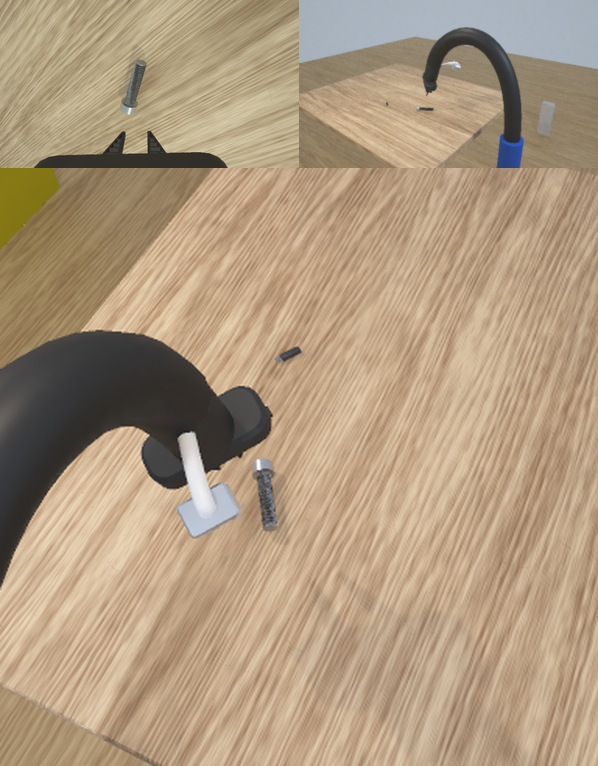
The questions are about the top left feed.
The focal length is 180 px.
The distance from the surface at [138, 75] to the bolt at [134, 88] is 2.2 centimetres.
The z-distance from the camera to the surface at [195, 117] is 27.1 centimetres.
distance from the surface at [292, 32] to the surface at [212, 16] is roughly 8.5 centimetres
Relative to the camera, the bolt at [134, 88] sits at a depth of 24.9 centimetres.
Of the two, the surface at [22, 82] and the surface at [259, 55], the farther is the surface at [22, 82].
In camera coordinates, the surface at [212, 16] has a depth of 20.5 centimetres.
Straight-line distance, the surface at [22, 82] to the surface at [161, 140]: 26.0 centimetres.
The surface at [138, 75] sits 23.8 centimetres from the camera.
